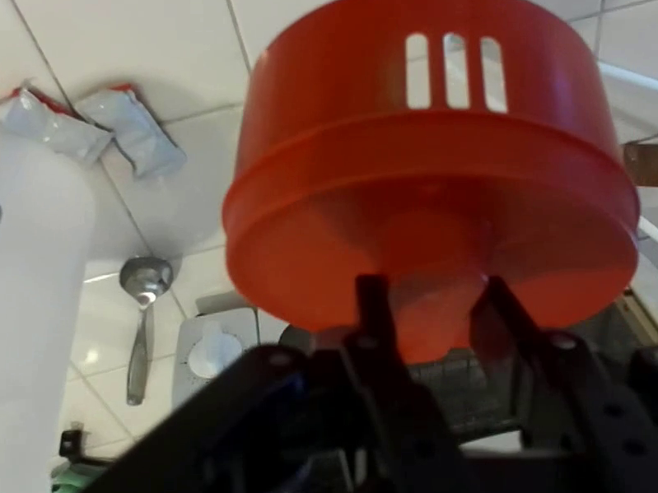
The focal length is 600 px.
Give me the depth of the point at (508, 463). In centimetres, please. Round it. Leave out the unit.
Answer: 9
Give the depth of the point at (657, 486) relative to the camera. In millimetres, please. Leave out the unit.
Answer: 78
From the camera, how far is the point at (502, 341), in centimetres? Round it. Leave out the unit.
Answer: 14
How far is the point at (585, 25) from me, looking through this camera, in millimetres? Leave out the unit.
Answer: 387
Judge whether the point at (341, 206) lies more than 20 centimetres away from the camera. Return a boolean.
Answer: false
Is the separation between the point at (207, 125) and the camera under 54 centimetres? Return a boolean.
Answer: true
